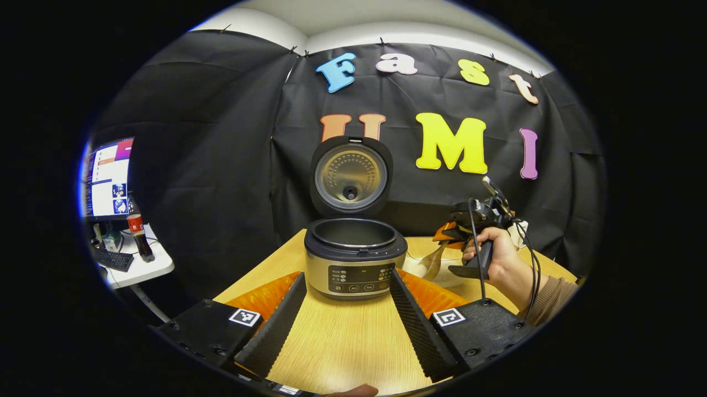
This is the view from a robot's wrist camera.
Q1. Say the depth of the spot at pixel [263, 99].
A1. The depth is 0.695 m.

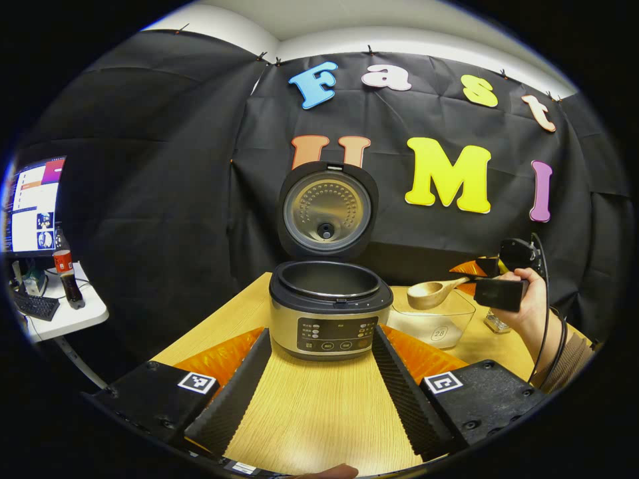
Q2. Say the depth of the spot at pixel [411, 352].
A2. The depth is 0.099 m.

